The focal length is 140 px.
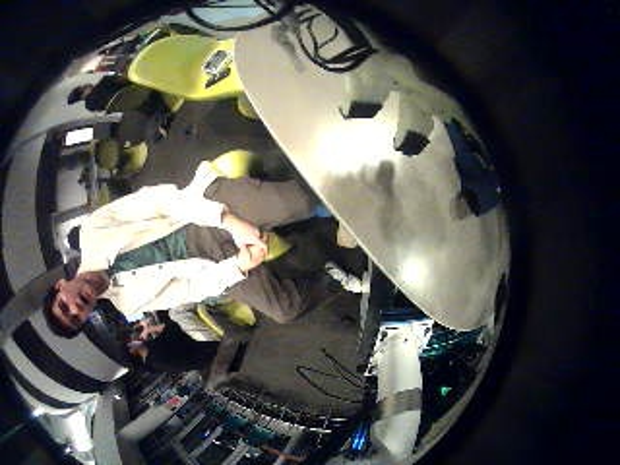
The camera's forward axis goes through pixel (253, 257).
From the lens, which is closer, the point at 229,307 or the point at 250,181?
the point at 250,181

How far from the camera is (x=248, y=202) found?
0.447 meters

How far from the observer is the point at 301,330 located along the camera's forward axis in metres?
1.161

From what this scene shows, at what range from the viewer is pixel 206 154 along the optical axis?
1110 millimetres

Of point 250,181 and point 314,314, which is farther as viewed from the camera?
point 314,314

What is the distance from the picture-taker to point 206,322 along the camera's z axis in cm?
108.7

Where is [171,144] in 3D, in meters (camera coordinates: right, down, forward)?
(-0.937, -1.317, 1.260)

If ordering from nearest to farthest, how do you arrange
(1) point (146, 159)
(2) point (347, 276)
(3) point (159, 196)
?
(3) point (159, 196) → (2) point (347, 276) → (1) point (146, 159)

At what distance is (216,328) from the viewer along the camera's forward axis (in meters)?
1.068

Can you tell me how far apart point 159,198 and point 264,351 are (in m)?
1.520

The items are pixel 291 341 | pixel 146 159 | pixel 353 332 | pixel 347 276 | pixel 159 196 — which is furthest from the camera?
pixel 146 159

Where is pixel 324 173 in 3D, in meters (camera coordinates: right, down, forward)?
(0.080, -0.095, 0.138)

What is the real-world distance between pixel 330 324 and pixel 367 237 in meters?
1.173

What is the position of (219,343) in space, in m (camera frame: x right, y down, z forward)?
(-0.254, 0.674, 1.018)

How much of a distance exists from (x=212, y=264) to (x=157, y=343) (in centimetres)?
92.6

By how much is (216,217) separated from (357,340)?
131.4 cm

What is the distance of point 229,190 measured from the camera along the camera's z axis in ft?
1.497

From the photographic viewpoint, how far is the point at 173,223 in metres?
0.476

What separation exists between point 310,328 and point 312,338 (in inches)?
3.67

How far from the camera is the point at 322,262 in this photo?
963 mm

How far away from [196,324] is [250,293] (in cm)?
77.9

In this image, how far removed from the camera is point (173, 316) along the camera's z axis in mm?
1033
